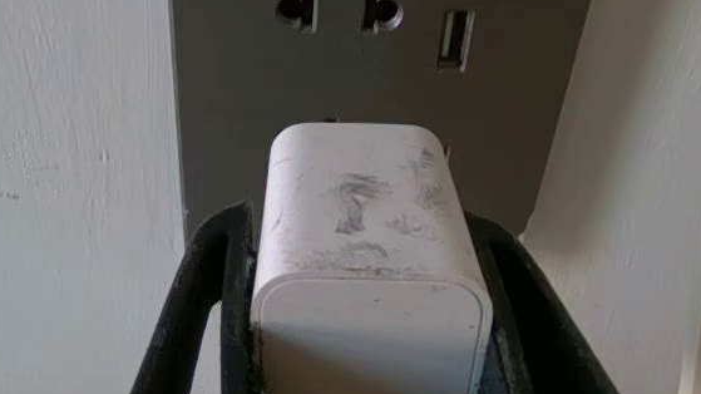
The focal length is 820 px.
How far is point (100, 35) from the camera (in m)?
0.186
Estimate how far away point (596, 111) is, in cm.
19.3
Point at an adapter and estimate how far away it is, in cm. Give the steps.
Pixel: (364, 309)
Edges: (260, 353), (484, 353)
Span in pixels = 484 - 260 = 224 px
Real span ≈ 2.7 cm
Depth = focal length · real span / span in pixels = 820 · 2.7 / 224 = 9.9 cm
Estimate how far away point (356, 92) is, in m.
0.183
